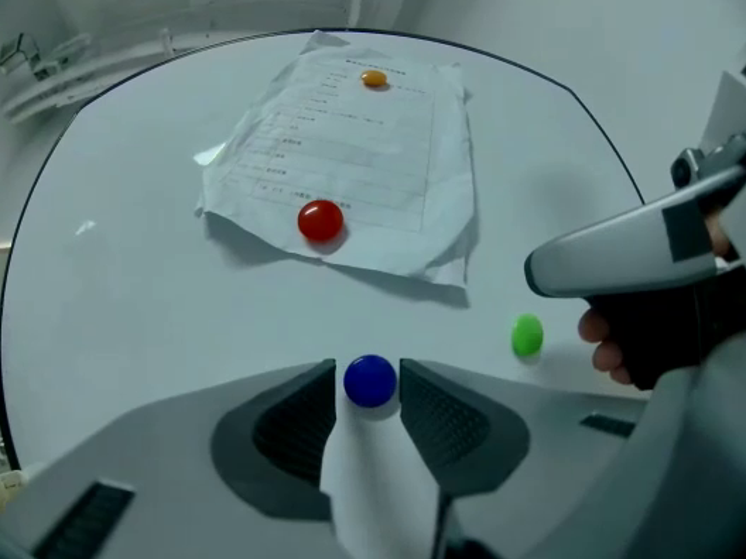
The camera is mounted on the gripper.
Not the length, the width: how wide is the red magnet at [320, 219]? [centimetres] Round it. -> 3 centimetres
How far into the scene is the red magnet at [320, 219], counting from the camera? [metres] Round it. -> 0.13 metres
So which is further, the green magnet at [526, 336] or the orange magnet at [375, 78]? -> the orange magnet
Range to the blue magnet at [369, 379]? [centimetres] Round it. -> 11 centimetres
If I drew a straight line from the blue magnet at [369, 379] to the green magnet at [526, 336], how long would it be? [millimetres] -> 109 millimetres
